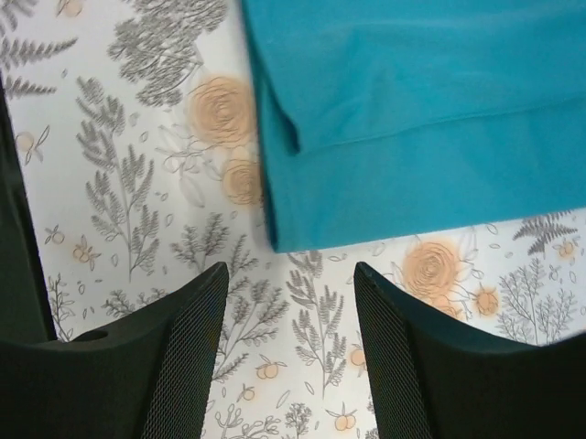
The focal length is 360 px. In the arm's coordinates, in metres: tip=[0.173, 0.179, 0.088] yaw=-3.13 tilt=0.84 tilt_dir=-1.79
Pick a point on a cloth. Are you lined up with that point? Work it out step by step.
Cloth: at (419, 116)
Going straight down, the gripper lands at: (262, 247)
Gap right in the picture ≈ 0.102 m
Gap up in the picture ≈ 0.083 m
Picture right, in the arm's axes = (cos(yaw), sin(yaw)) = (cos(-3.13), sin(-3.13)) = (-1.000, -0.012)
Picture up, in the arm's axes = (-sin(yaw), cos(yaw)) = (0.012, -1.000)
Move = gap right × picture right + gap up × picture up = 0.102 × (-1.000, -0.012) + 0.083 × (0.012, -1.000) = (-0.101, -0.084) m
Goal = tip + move = (0.173, 0.179) + (-0.101, -0.084) = (0.072, 0.095) m
Distance to move = √((-0.101)² + (-0.084)²) = 0.131 m
Lined up (within 0.02 m)? 0.131 ≥ 0.02, so no
